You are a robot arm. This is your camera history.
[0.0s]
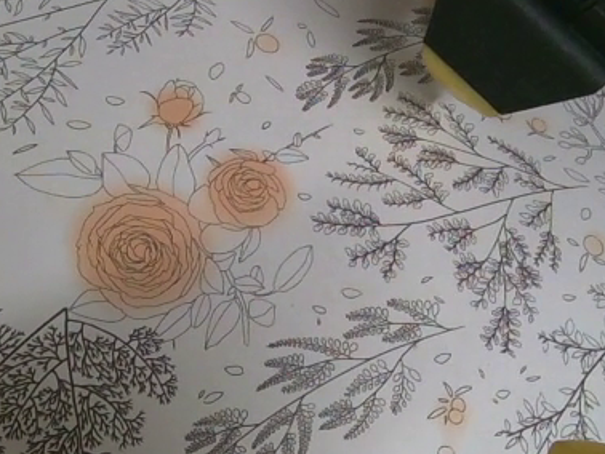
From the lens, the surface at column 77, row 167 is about 194 mm away.
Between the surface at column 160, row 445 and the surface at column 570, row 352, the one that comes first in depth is the surface at column 160, row 445.
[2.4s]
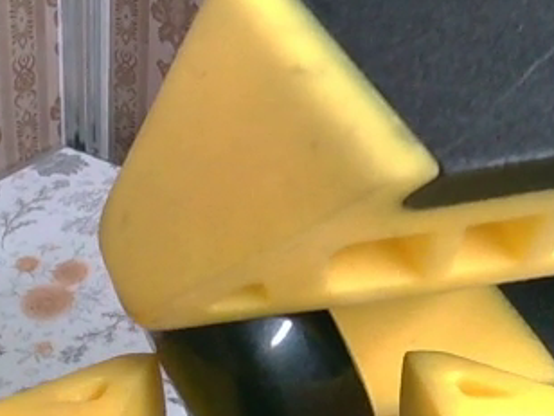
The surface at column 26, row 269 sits 596 mm from the camera.
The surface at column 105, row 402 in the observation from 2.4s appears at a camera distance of 77 mm.
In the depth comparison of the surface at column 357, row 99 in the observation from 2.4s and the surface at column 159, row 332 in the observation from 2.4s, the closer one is the surface at column 357, row 99 in the observation from 2.4s.
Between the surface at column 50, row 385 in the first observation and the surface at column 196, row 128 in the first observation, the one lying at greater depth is the surface at column 196, row 128 in the first observation.
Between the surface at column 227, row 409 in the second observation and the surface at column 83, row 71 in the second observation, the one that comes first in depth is the surface at column 227, row 409 in the second observation.
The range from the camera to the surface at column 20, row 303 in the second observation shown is 558 mm.
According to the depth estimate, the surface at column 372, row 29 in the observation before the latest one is 261 mm from the camera.
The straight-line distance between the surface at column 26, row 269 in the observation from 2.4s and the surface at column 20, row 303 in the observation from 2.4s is 46 mm.
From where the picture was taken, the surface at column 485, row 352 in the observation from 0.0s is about 214 mm away.
